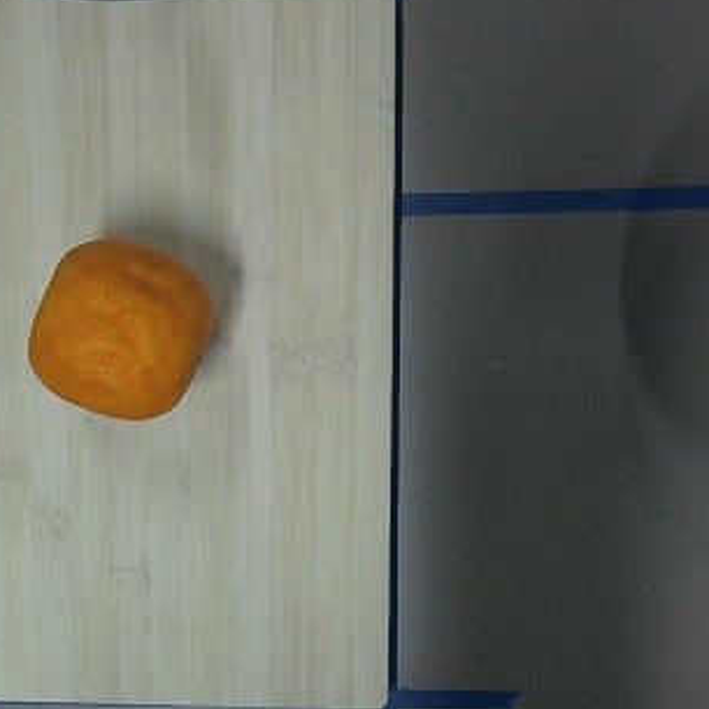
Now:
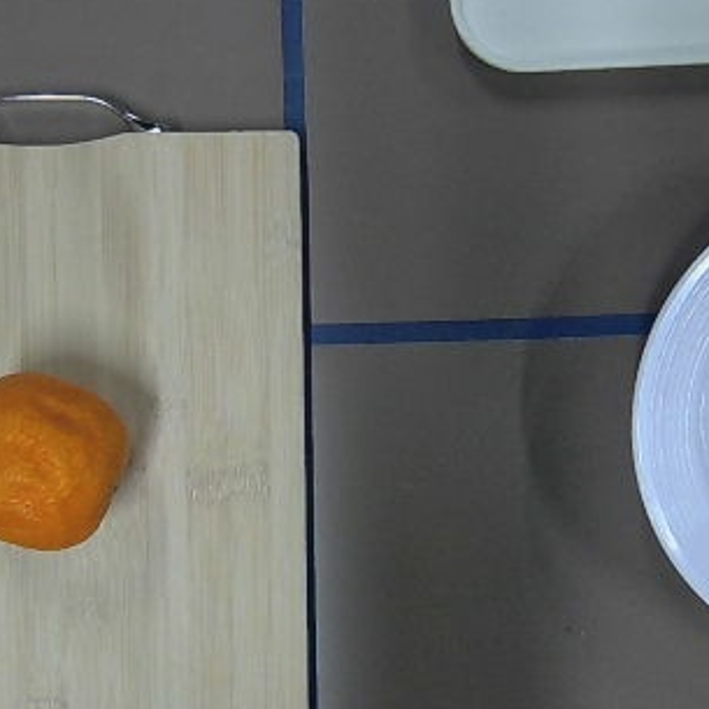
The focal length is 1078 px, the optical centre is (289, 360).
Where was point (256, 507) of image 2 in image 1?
[341, 383]
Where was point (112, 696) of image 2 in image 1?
[193, 567]
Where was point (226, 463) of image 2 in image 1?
[311, 337]
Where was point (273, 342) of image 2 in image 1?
[362, 213]
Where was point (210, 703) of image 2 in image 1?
[290, 577]
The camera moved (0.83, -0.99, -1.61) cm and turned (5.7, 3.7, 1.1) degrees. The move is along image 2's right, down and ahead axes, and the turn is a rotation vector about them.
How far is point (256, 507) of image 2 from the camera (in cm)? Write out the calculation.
In image 1: (341, 383)
Lens distortion: small
Without the rotation = (341, 383) rotated by (-5.7, -3.7, -1.1) degrees = (273, 490)
Parallax in x = 273 - 256 = 17 px
Pixels from centre = 273 - 289 = -16 px
Depth = (focal length · move right - pixels from centre · move ahead) / parallax = (1078 · 0.83 - (-16) · (-1.61)) / 17 = (894.74 - 25.76) / 17 = 868.98 / 17 = 51.1 cm
